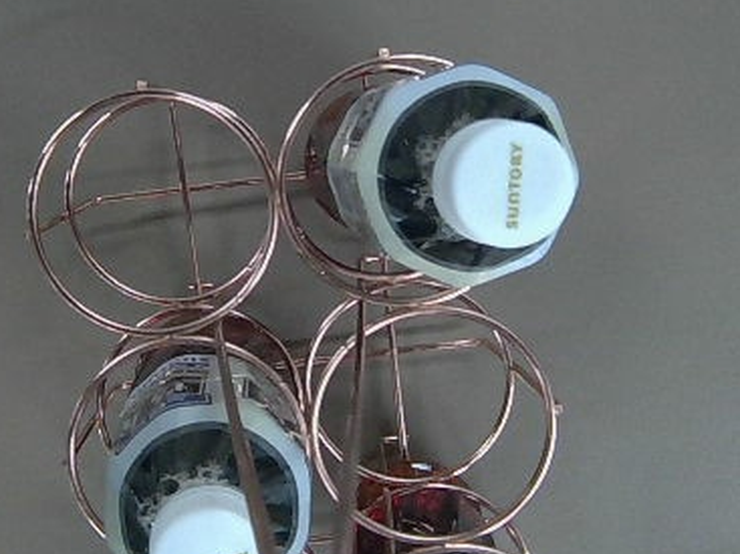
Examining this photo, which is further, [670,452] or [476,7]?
[670,452]

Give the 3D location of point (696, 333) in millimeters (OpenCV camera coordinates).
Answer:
(150, 26, 455)

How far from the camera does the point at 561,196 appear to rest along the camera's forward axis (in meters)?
0.256

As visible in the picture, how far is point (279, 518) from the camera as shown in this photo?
11.81 inches

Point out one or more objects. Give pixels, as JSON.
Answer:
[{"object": "copper wire basket", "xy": [170, 192]}]

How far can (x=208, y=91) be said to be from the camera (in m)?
0.424

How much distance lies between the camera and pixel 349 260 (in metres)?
0.438

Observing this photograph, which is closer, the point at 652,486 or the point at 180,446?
the point at 180,446

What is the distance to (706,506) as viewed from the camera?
46.7 centimetres

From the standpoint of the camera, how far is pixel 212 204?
431 mm

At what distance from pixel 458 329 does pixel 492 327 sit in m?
0.016

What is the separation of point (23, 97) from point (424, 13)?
7.44 inches

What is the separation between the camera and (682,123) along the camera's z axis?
0.440 m

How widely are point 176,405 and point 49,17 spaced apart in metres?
0.212

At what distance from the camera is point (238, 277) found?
0.421 metres

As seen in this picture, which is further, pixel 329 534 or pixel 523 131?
pixel 329 534

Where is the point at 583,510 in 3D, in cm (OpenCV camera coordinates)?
(10.0, 11.0, 46.3)

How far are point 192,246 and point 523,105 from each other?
0.202 m
